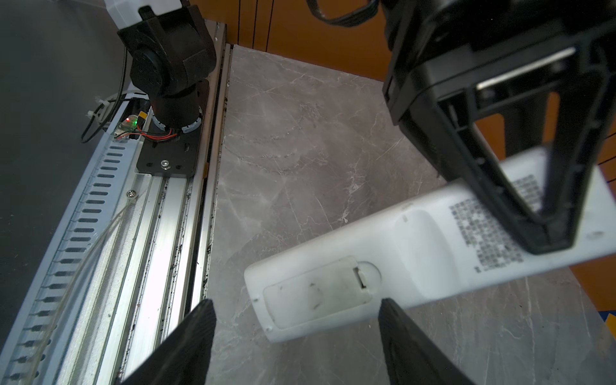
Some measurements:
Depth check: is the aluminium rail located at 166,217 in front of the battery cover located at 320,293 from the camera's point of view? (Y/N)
N

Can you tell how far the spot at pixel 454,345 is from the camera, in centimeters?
29.7

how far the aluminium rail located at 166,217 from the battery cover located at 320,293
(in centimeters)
23.8

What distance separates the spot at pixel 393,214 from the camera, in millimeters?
111

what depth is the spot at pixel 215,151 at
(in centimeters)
34.0

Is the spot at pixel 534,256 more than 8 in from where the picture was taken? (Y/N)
N

